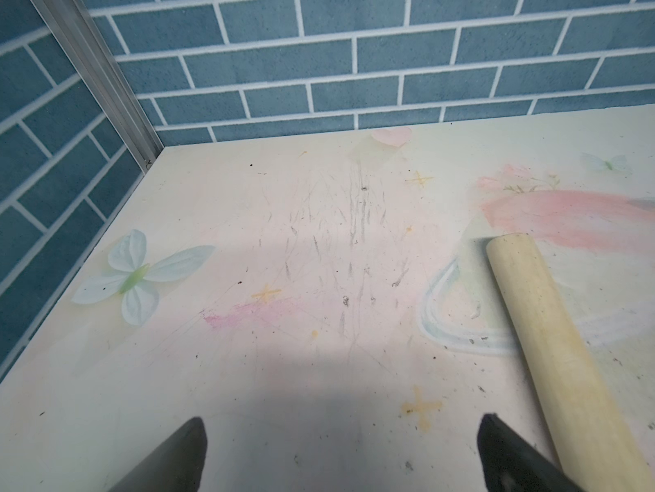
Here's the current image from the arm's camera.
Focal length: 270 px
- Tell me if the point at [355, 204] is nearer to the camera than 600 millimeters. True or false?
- True.
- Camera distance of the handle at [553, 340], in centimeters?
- 15.0 centimeters.
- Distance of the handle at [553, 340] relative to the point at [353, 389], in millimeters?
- 120 millimeters.
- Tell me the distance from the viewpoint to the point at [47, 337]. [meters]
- 0.216 meters.
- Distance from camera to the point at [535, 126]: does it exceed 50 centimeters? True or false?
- False.
